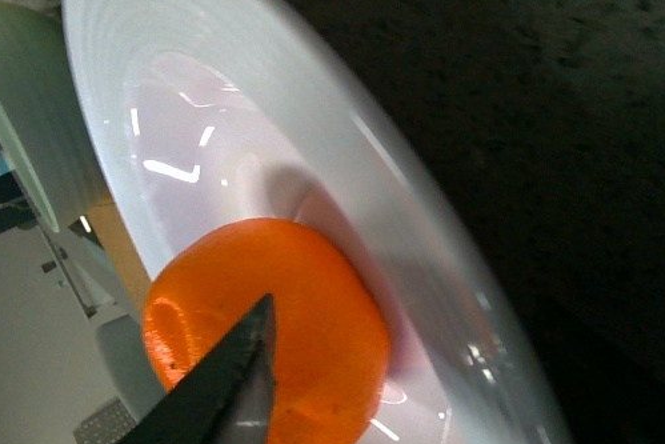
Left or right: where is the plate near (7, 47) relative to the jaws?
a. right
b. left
b.
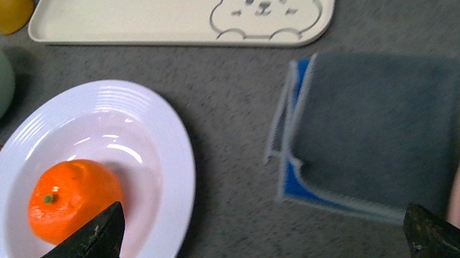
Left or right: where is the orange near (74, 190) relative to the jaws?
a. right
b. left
b.
